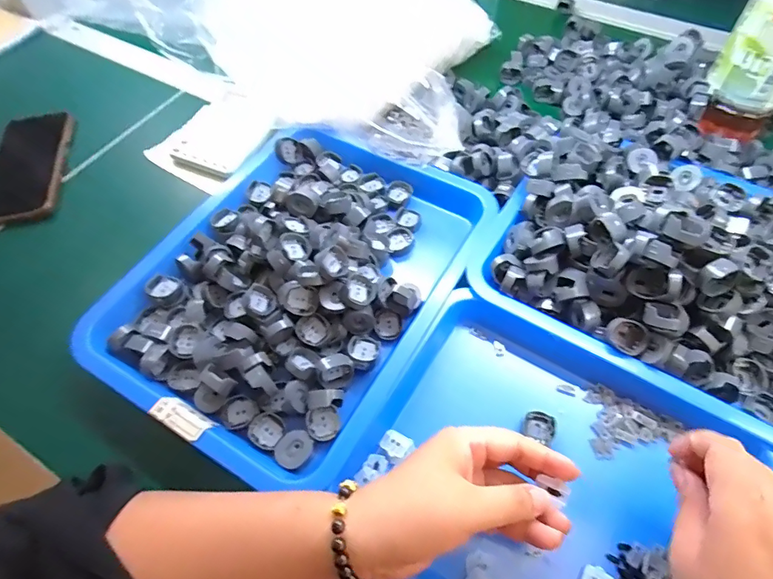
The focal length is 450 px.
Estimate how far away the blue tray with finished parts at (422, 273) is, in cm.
41.6
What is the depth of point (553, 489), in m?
0.288
